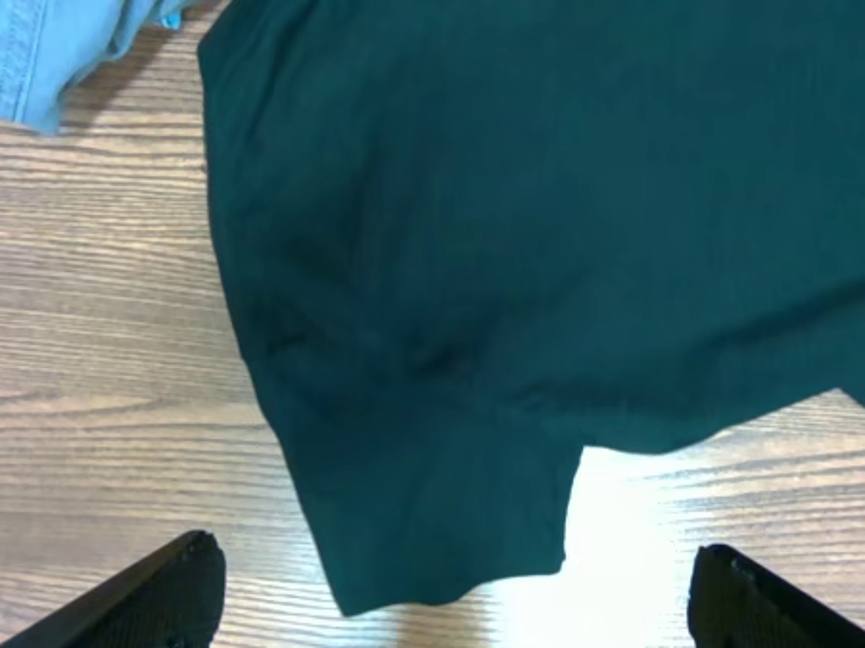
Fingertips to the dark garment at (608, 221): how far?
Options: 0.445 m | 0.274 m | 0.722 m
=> 0.274 m
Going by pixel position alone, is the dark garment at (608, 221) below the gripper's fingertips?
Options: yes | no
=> no
